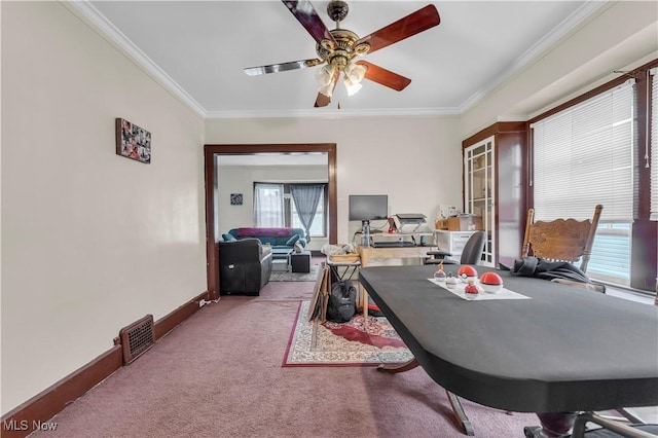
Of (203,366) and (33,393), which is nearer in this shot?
(33,393)

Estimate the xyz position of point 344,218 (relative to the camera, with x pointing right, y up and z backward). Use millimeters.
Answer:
(218, 7, -3898)

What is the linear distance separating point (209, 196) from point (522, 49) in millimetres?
3759

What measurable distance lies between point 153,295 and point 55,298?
1.00 m

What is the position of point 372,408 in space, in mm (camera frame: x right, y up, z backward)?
(259, -1125, -1688)

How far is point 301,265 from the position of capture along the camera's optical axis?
581 centimetres

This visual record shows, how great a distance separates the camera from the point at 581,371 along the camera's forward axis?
2.05ft

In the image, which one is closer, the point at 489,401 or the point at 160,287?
the point at 489,401

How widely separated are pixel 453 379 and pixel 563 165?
2741 millimetres

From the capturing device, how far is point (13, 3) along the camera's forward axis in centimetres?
151

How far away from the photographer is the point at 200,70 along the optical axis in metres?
2.75

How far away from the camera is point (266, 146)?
12.7 feet

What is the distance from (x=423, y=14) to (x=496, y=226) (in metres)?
2.37

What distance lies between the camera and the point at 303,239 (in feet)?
22.8

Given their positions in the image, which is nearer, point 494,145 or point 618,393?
point 618,393

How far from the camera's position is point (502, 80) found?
2854mm

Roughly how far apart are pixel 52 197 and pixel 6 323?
0.70 meters

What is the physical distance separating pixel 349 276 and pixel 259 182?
490 cm

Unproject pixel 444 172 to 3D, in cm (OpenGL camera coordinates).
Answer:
(159, 64, -391)

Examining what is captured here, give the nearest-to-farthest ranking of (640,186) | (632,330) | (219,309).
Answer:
(632,330), (640,186), (219,309)

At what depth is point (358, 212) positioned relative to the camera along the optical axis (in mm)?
3848

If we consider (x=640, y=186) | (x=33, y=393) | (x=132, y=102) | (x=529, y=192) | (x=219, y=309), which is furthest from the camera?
(x=219, y=309)

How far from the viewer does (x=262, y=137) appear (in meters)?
3.89
